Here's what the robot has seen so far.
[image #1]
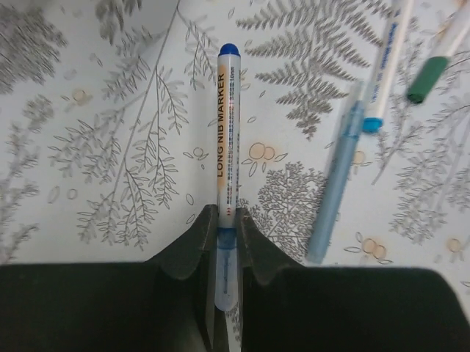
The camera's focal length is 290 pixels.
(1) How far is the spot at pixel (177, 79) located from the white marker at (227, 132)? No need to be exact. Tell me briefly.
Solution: It comes to 73 mm.
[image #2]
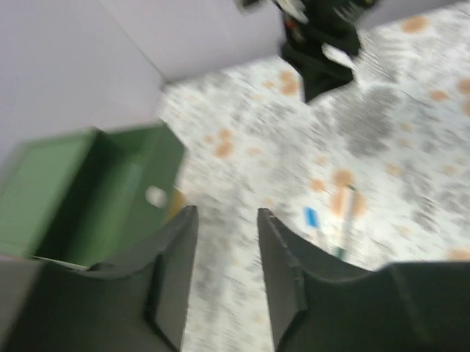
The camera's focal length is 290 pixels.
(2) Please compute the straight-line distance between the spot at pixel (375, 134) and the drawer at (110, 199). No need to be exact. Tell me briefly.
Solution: Around 391 mm, point to point.
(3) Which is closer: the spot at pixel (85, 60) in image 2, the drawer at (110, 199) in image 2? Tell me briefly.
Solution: It looks like the drawer at (110, 199) in image 2 is nearer.
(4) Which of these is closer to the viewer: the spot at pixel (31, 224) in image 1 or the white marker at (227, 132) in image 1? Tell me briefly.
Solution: The white marker at (227, 132) in image 1 is nearer the lens.
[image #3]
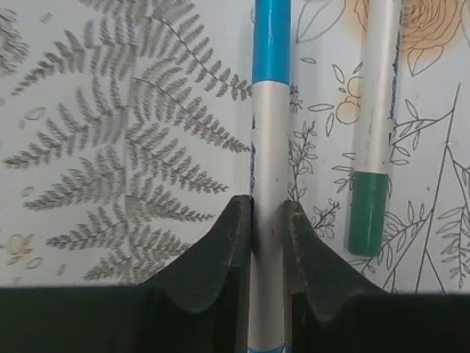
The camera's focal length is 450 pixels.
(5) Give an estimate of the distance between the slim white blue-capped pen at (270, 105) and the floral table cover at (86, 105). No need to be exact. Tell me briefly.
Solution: About 83 mm, straight-line.
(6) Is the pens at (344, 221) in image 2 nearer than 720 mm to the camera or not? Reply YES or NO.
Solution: YES
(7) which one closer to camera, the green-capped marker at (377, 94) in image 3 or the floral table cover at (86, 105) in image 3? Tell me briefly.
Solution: The green-capped marker is closest.
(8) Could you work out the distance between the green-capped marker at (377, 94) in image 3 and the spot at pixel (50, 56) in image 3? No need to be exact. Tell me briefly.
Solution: Around 132 mm, point to point.
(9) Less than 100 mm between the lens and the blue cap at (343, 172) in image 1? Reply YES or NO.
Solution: NO
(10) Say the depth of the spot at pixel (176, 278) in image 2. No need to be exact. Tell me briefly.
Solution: Looks like 93 mm.
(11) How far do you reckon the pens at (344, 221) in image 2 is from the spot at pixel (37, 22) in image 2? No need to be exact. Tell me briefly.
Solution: The distance is about 646 mm.
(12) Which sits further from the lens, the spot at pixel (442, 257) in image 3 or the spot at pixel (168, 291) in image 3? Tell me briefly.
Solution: My answer is the spot at pixel (442, 257) in image 3.
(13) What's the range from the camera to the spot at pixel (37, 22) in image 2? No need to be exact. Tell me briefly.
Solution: Somewhere near 540 mm.
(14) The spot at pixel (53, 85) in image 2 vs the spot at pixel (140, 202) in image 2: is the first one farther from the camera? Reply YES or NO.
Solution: YES
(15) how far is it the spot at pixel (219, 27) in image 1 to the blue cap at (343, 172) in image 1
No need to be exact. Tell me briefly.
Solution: I'd say 122 mm.
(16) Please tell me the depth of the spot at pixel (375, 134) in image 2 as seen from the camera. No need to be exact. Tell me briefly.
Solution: Approximately 427 mm.
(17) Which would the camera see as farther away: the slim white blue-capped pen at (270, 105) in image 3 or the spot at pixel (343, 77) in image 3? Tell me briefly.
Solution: That would be the spot at pixel (343, 77) in image 3.
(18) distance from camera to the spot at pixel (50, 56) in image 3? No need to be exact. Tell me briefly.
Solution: 187 mm, roughly.
